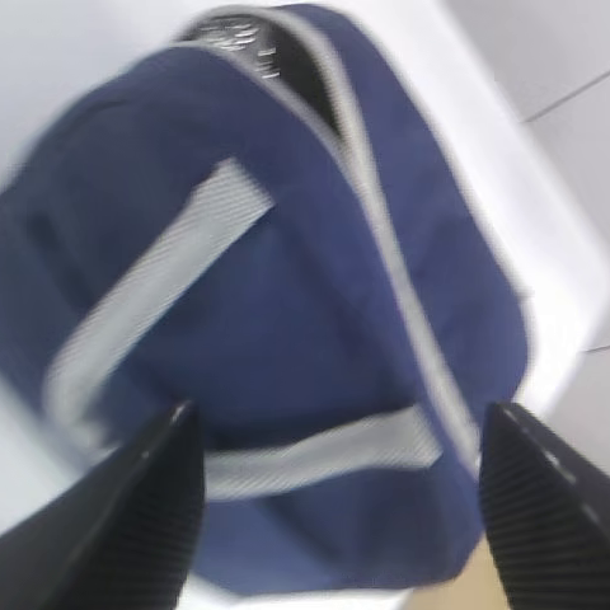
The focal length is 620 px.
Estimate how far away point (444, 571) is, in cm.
22.9
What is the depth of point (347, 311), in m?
0.190
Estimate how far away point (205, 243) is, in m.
0.178
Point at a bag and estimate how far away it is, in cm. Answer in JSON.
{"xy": [239, 235], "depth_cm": 18.3}
